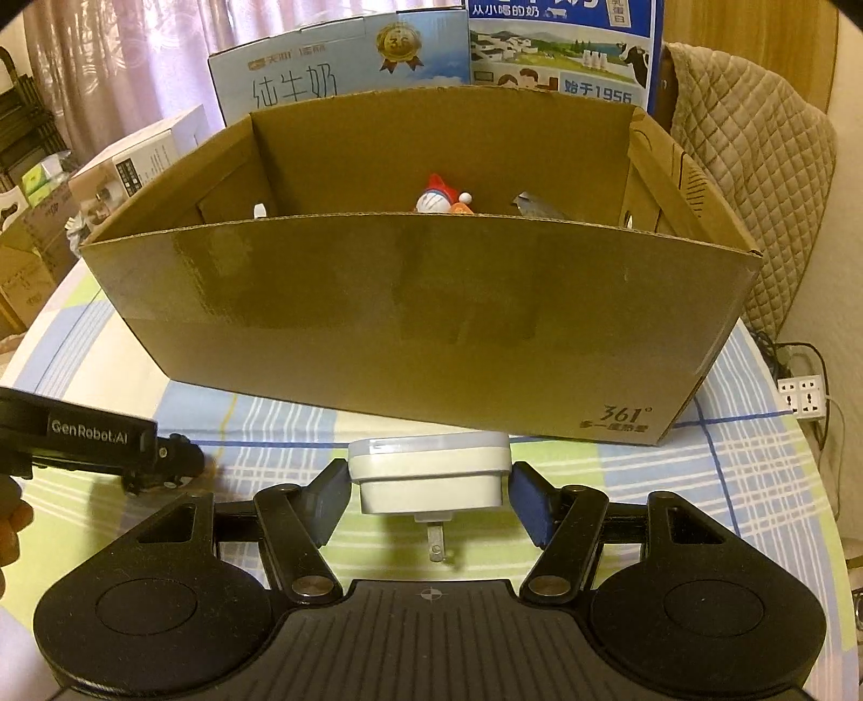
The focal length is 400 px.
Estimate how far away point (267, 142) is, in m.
0.31
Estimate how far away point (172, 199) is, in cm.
22.6
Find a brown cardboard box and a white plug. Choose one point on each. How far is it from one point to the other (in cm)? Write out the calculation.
Brown cardboard box: pixel (499, 320), depth: about 14.9 cm
White plug: pixel (430, 478), depth: about 12.8 cm
Offset in the image plane: about 6.0 cm
Depth offset = 14.9 - 12.8 = 2.1 cm
Distance = sqrt(offset in the image plane^2 + depth offset^2) = sqrt(6.0^2 + 2.1^2) = 6.4 cm
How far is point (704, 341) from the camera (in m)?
0.13
